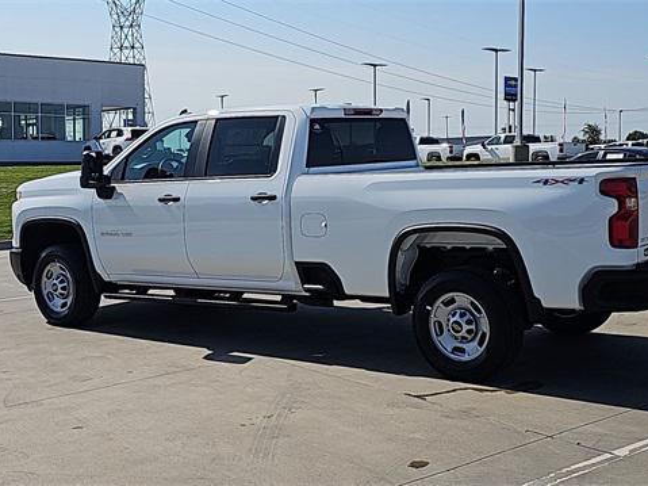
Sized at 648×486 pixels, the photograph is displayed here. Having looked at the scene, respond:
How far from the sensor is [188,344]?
8841 millimetres

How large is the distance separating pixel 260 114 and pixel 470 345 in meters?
2.79

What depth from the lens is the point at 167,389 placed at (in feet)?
23.6

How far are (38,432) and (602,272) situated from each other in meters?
3.69

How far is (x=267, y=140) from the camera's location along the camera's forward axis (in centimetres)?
836

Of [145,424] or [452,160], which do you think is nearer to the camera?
[145,424]

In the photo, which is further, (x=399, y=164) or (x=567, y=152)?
(x=567, y=152)

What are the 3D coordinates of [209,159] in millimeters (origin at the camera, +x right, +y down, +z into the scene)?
(-987, -721, 8654)

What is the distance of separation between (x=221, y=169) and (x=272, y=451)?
3.43m

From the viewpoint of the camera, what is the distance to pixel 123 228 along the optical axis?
29.9ft

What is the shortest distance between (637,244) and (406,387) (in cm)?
188

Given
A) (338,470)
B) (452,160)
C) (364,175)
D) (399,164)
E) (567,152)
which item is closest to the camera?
(338,470)

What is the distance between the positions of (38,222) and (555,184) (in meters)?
5.37

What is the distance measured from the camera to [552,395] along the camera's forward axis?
6773 millimetres

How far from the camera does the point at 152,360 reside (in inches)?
323

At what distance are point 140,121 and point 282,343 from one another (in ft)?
191

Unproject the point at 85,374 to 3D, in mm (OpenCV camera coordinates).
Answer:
(-1817, 1003, 7728)

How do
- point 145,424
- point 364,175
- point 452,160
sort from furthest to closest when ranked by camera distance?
point 452,160, point 364,175, point 145,424

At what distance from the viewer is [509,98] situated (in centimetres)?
4248

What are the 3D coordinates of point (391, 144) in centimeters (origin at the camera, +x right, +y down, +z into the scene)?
(61, -88, 895)

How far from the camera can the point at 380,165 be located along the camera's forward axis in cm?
873

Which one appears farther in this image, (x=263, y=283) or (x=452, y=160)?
(x=452, y=160)

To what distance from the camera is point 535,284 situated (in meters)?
6.75
